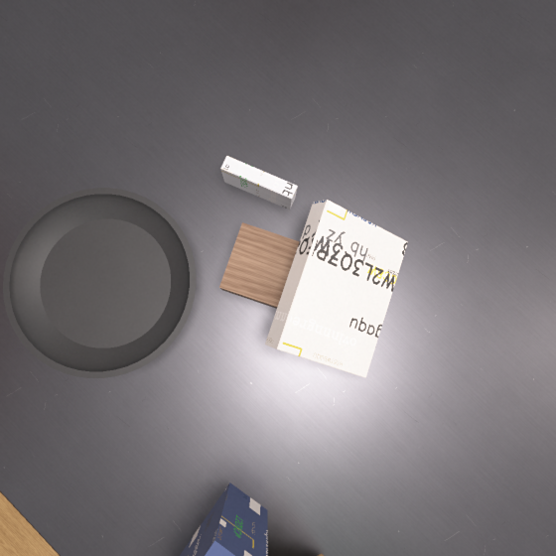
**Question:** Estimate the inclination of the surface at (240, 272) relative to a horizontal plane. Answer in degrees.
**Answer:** Around 0°

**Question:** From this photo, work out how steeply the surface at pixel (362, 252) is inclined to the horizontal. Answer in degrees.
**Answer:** Around 28°

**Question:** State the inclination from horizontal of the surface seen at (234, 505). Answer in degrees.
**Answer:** Around 90°

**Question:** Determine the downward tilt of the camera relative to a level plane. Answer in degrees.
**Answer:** Around 83°

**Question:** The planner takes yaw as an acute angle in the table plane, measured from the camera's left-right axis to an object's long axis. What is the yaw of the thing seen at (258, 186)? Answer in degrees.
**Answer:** Around 24°

